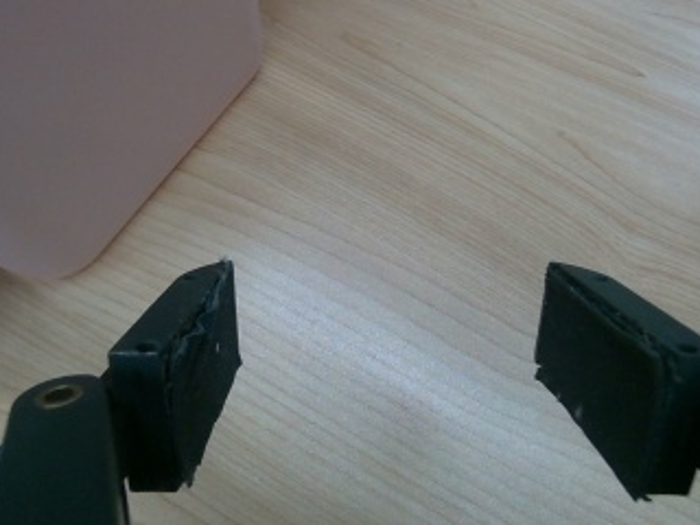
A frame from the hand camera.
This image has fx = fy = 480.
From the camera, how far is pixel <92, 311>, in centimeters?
About 17.9 cm
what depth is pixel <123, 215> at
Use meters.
About 0.187 m
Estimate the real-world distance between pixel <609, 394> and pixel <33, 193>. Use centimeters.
About 16.2 cm
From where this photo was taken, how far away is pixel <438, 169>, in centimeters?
About 21.0 cm
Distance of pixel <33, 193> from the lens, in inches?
About 5.7 in
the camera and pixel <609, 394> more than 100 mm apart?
No
